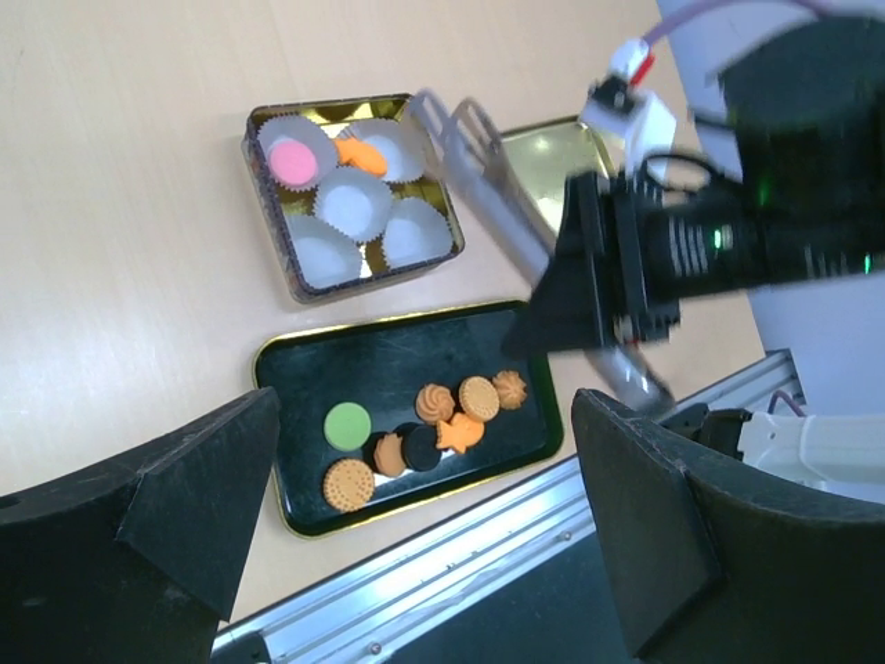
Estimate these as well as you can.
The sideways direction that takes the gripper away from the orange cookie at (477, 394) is left.
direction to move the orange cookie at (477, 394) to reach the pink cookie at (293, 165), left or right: left
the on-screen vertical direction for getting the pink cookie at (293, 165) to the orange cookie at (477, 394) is down
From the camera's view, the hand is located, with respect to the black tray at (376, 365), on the right.
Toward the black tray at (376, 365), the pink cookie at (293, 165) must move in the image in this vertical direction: down.
